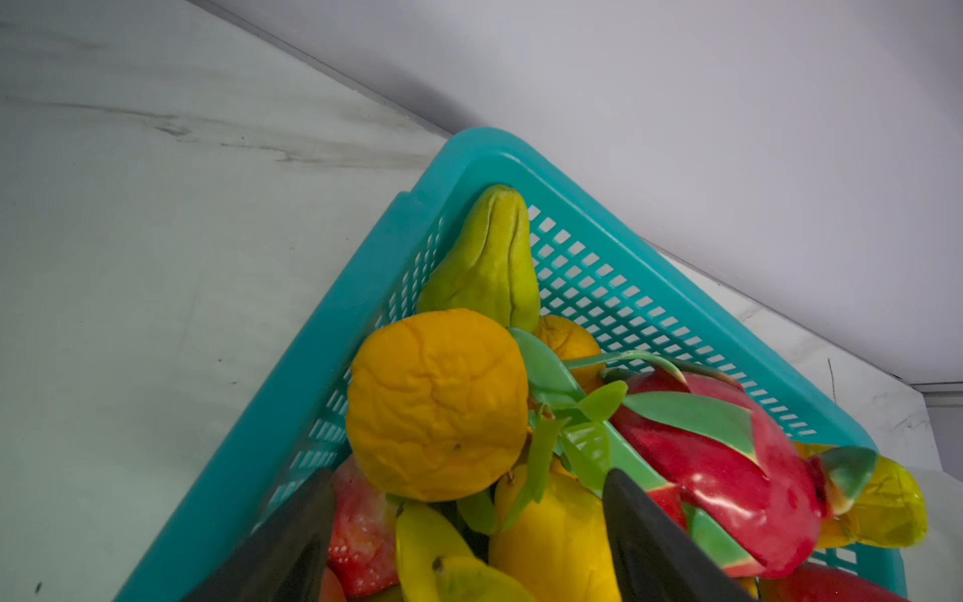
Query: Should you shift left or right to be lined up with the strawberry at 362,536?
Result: left
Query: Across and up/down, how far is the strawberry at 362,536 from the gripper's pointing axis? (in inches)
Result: left by 1.8 inches and down by 2.5 inches
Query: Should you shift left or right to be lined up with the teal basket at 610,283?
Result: right
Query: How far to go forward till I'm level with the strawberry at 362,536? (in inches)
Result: 1.0 inches
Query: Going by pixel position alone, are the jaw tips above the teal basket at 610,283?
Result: no
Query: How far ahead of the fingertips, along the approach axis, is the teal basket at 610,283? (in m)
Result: 0.121 metres
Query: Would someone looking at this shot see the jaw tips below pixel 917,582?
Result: no
